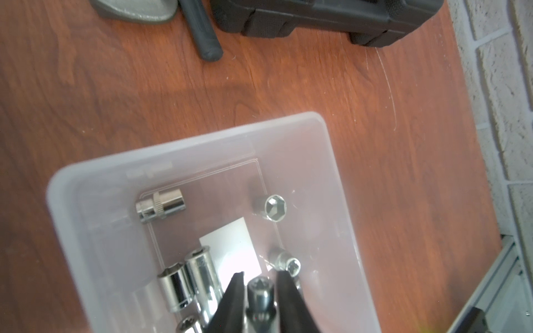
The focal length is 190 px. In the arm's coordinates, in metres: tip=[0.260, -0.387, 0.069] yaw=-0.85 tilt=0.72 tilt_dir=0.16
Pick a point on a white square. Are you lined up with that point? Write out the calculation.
White square: pixel (230, 245)
Spot straight below the gripper: (233, 249)
Offset right in the image ≈ -0.002 m
Offset up in the image ≈ 0.003 m
Image right, in the arm's axes = (cos(yaw), sin(yaw)) = (cos(-0.85), sin(-0.85)) = (0.660, -0.751)
Image up, in the arm's axes = (-sin(yaw), cos(yaw)) = (0.751, 0.660)
Move = offset right × image right + offset up × image up = -0.002 × (0.660, -0.751) + 0.003 × (0.751, 0.660) = (0.001, 0.003) m
Goal = tip + move = (0.260, -0.387) + (0.001, 0.003) = (0.261, -0.384) m
Length of the move = √(0.001² + 0.003²) = 0.003 m
Lined up (within 0.02 m)? 0.003 < 0.02, so yes
